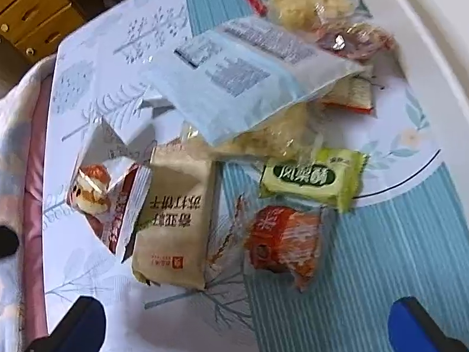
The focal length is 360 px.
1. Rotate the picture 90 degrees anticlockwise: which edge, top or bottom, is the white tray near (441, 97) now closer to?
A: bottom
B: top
B
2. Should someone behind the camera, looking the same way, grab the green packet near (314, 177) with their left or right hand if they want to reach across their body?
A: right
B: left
B
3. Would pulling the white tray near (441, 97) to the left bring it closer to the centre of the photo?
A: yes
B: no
A
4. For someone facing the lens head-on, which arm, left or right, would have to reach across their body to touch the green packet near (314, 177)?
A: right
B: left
A
